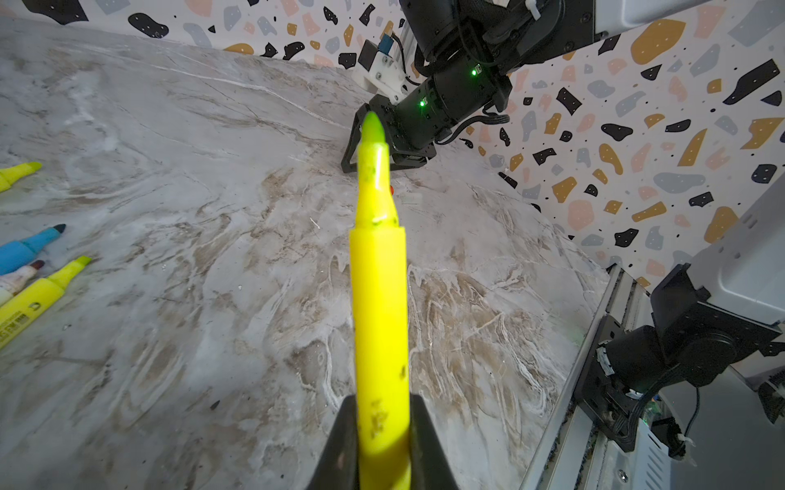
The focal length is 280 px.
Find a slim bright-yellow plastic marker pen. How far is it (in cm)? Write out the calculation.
Position in the image: (385, 446)
Edge pixels: (352, 302), (407, 300)
Apparent size = √((407 − 352)² + (302 − 300)²) = 55 px
Physical size ≈ 1.3 cm
Depth = focal length × physical size ÷ apparent size = 280 × 1.3 ÷ 55 = 6.6 cm
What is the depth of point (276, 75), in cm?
50.1
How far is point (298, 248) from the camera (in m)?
0.291
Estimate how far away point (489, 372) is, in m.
0.292
